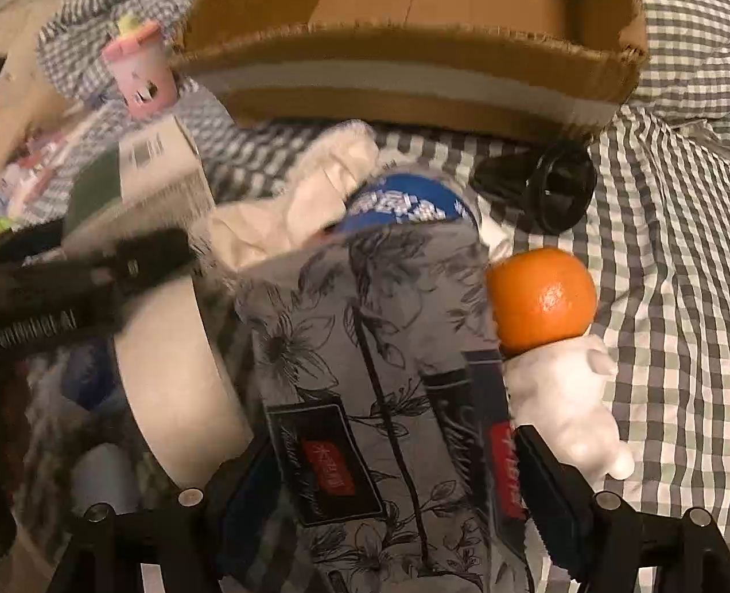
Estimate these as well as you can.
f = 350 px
point [477, 590] z-depth: 6.9 cm
lens-to-point [617, 155] distance: 22.1 cm
point [310, 482] ↔ point [477, 590] distance: 5.7 cm
point [310, 482] distance to camera: 8.2 cm
farther-by point [376, 167] vs point [552, 350]: 3.3 cm
point [521, 259] depth (from camera): 13.5 cm
